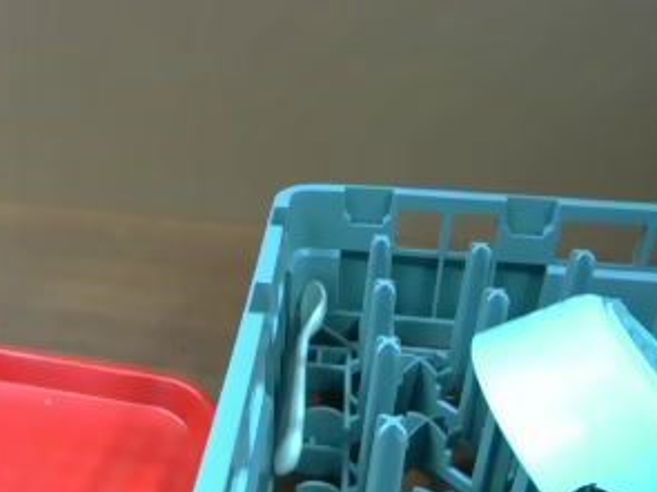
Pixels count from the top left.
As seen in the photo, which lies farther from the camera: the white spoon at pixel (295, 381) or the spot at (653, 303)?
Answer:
spot at (653, 303)
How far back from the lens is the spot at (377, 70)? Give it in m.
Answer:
0.592
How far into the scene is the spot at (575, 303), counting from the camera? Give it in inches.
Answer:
11.7
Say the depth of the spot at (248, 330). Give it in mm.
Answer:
299
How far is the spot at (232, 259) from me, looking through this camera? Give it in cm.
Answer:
58.6
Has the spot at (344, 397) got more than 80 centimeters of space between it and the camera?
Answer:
no
